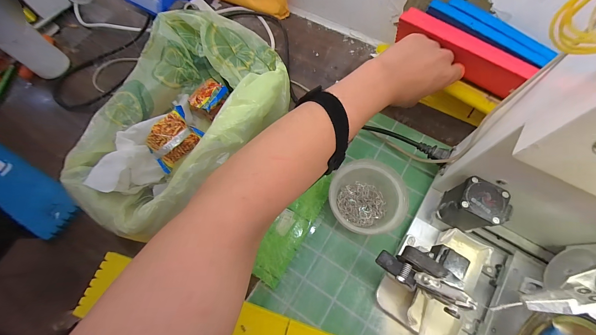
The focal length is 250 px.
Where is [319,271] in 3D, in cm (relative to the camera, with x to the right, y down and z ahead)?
(2.9, 14.0, 34.0)

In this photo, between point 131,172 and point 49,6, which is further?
point 49,6

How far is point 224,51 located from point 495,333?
47.4 centimetres

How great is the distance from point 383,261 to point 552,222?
197 mm

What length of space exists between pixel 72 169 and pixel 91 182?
0.175 ft

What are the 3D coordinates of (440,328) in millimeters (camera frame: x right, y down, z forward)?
(164, 185, 290)

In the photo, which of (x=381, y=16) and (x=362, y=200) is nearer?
(x=362, y=200)

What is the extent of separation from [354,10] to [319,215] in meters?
0.378

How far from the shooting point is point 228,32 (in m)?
0.355

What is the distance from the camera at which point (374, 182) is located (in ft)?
1.222

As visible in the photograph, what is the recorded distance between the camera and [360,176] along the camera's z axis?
0.379 metres

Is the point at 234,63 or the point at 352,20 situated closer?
the point at 234,63

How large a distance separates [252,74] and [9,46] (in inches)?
18.78

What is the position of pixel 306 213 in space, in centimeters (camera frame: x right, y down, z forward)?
(1.2, 6.6, 36.0)

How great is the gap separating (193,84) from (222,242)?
0.294m

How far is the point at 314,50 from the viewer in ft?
1.604

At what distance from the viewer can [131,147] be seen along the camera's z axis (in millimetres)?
314

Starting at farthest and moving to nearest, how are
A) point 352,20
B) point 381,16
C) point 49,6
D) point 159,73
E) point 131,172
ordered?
point 49,6, point 352,20, point 381,16, point 159,73, point 131,172

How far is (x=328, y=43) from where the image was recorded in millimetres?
496

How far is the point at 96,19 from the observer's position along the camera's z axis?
0.589 m

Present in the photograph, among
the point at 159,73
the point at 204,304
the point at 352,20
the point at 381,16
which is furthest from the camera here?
the point at 352,20

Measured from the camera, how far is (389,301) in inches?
12.17

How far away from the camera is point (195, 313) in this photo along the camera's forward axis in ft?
0.492
